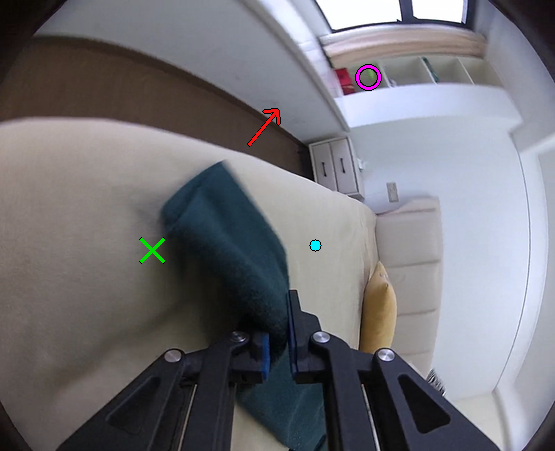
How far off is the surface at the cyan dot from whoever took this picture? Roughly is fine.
Roughly 270 mm from the viewpoint.

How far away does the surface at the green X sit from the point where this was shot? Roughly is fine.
Around 87 mm.

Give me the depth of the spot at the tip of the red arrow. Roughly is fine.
Around 1041 mm.

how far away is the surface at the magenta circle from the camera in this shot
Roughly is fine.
Somewhere near 1316 mm.

